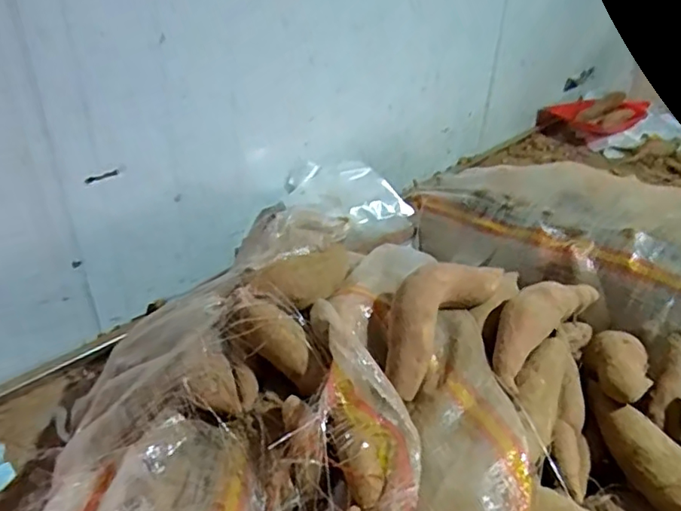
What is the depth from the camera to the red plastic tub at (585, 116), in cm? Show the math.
Edges: (537, 125), (649, 102)
Actual span parallel to the image plane ~ 30.3 cm
Apparent span = sqrt((649 - 537)**2 + (125 - 102)**2) = 114 px
Focal length ~ 570 px
Distance from the camera = focal length * actual span / apparent span = 570 * 30.3 / 114 = 151.5 cm
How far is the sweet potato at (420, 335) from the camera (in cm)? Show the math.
Edges: (499, 267), (400, 396)
Actual span parallel to the image plane ~ 15.7 cm
Apparent span = sqrt((499 - 400)**2 + (396 - 267)**2) = 163 px
Distance from the camera = focal length * actual span / apparent span = 570 * 15.7 / 163 = 54.9 cm
